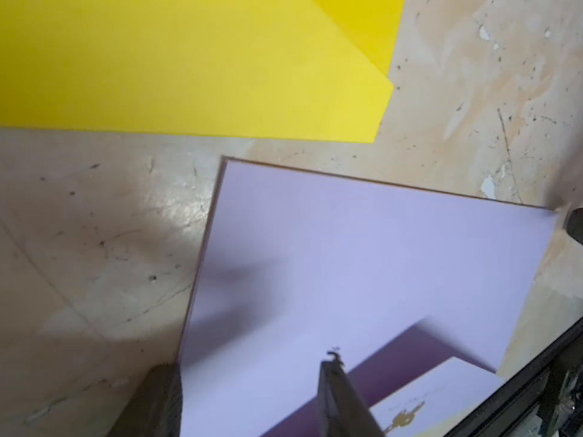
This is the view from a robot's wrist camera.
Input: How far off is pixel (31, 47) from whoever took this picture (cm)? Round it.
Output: 5 centimeters.
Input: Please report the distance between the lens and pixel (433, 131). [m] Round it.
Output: 0.14 meters.
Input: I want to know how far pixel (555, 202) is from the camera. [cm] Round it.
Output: 24 centimeters.
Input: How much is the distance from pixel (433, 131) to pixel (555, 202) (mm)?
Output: 140 millimeters.
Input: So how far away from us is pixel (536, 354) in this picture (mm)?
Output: 314 millimeters.
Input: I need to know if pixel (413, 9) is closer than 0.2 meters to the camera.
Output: Yes.
